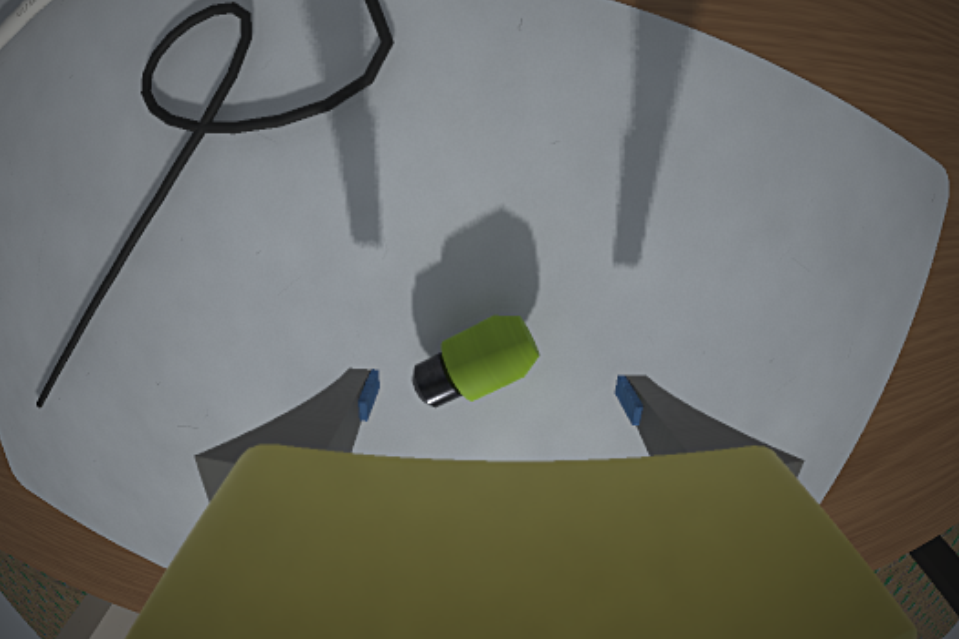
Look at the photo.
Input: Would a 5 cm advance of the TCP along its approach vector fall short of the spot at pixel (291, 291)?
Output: no
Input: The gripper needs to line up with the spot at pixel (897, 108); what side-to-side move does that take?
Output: About 6.4 in to the right, I think.
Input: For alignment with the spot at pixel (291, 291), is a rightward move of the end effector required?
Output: no
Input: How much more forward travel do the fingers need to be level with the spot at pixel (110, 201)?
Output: 0.9 in along the approach axis.
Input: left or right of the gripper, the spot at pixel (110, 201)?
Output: It's left for the spot at pixel (110, 201).
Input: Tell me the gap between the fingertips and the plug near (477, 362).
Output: 0.4 in from the fingertips.
